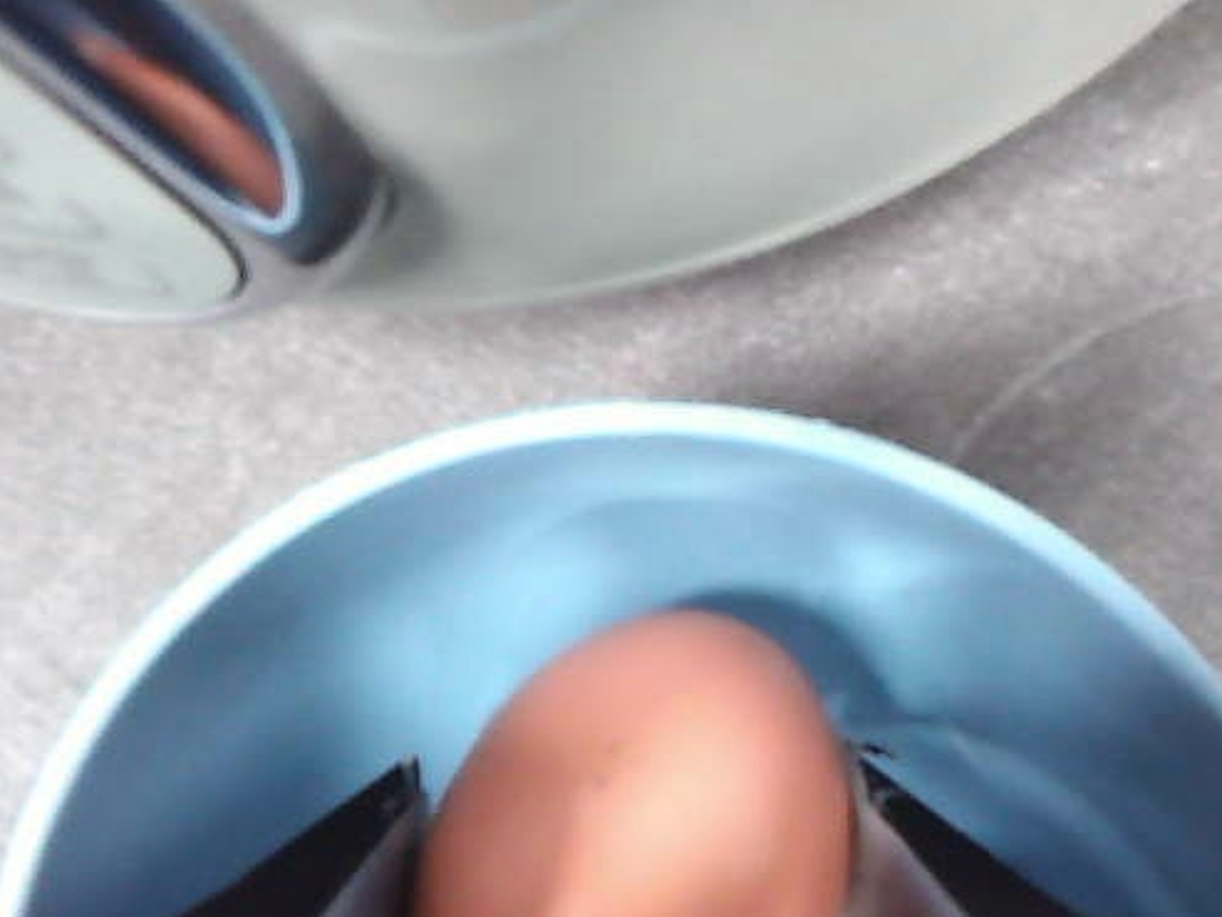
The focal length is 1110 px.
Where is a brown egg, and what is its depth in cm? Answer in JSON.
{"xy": [638, 858], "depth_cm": 9.9}
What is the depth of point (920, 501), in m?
0.096
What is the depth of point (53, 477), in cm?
16.4
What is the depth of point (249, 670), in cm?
11.4
